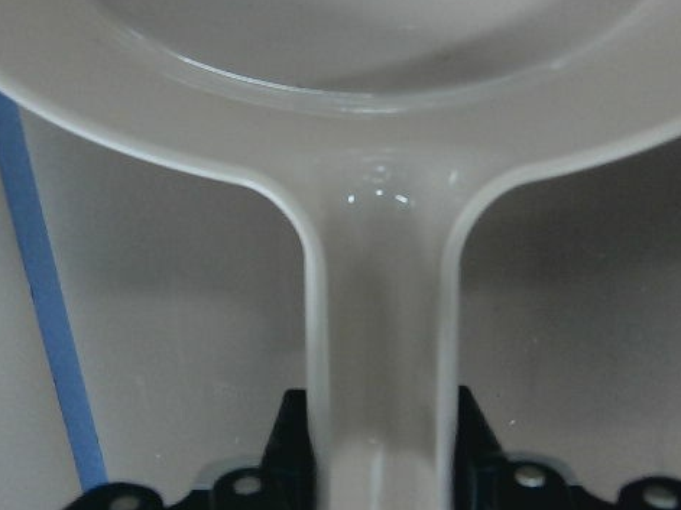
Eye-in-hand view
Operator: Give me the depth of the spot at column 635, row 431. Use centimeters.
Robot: About 21.6cm from the camera.
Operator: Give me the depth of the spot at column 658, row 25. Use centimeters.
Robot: About 16.3cm from the camera.
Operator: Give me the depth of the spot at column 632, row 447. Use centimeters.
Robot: About 21.7cm from the camera.
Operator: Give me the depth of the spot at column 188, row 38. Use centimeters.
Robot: About 17.9cm from the camera.
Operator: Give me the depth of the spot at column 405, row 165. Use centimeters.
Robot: About 14.6cm from the camera.
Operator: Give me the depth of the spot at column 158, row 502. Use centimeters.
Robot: About 10.5cm from the camera.
